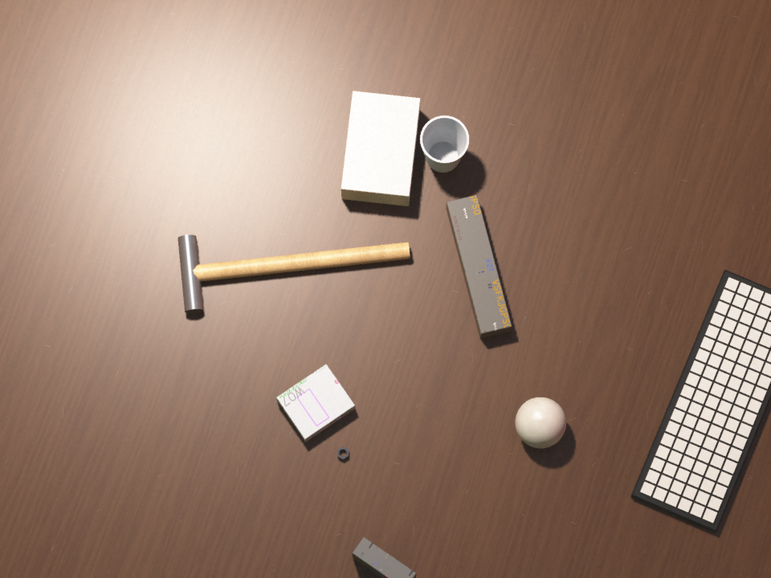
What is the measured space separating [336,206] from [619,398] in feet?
1.626

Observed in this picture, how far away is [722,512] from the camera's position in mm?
3339

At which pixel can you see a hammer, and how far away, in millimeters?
(271,265), 3402 millimeters

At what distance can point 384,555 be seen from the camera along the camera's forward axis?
3.272 metres

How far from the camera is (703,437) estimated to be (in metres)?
3.358

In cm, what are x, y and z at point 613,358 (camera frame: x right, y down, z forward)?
(32.9, 10.0, 340.0)

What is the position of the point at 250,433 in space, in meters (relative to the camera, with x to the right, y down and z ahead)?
(-0.193, 0.207, 3.376)

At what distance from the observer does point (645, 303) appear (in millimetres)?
3416

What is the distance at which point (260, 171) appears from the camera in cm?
345.7

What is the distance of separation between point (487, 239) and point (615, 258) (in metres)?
0.193

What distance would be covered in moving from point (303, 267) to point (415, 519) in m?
0.397

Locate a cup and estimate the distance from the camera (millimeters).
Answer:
(444, 143), 3462 millimeters

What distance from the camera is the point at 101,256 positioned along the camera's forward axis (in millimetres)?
3430

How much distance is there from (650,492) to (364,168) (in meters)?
0.616

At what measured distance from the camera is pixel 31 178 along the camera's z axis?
345.4cm

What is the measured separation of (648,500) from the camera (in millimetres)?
3343
